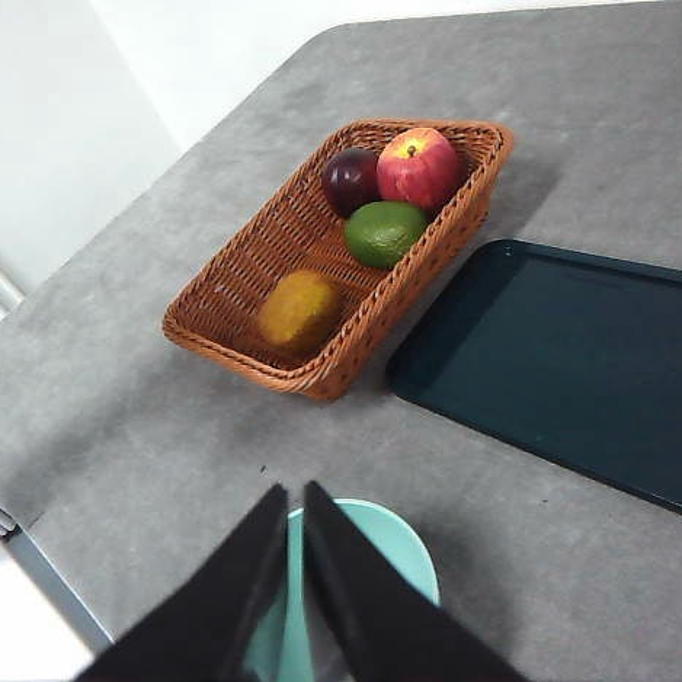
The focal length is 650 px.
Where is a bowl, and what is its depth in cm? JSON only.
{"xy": [412, 553], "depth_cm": 34.2}
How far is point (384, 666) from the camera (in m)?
0.068
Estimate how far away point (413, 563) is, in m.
0.341
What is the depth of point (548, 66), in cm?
67.1
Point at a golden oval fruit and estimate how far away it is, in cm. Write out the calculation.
Location: (301, 310)
Opposite edges: (275, 347), (326, 275)
Size in the image = √((326 - 275)² + (347 - 275)²) = 88 px
Actual size ≈ 7.0 cm
Distance from the camera = focal length · actual size / size in the image = 650 · 7.0 / 88 = 51.7 cm
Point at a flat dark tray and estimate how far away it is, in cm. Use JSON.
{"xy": [585, 364], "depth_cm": 42.4}
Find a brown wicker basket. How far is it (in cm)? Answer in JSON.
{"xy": [253, 262], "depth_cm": 59.6}
